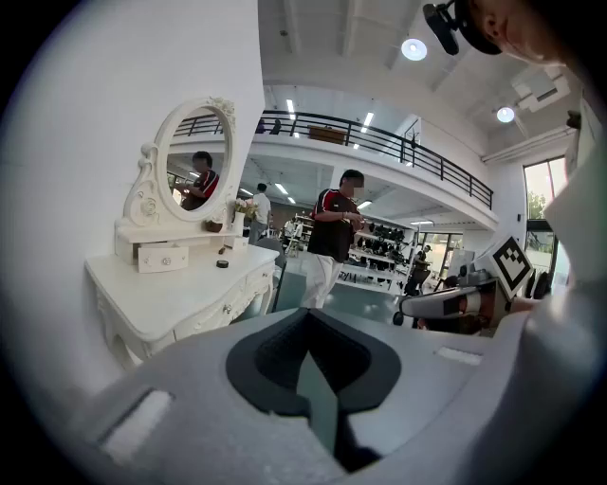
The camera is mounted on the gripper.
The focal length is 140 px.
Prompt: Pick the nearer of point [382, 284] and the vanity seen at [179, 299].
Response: The vanity seen at [179, 299].

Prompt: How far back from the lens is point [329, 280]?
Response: About 1.34 metres.

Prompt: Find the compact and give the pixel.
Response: [221, 263]

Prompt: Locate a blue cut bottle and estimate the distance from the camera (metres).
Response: Can't see any blue cut bottle.

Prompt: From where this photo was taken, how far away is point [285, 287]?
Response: About 2.31 metres.

